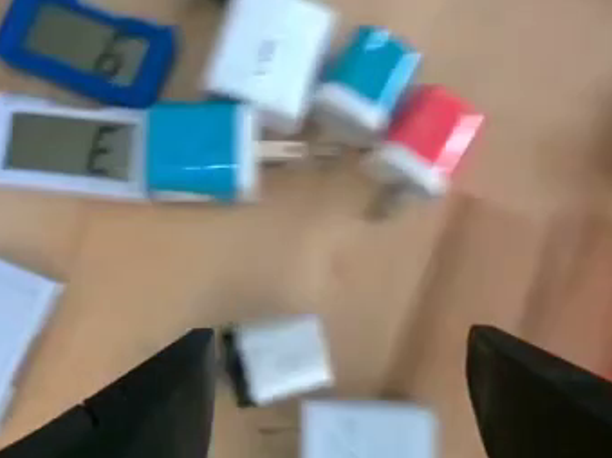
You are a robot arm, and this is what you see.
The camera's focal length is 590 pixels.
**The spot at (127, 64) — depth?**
231mm

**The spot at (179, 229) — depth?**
234mm

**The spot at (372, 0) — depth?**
254mm

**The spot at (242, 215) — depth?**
237mm

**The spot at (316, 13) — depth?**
222mm

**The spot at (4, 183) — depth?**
222mm

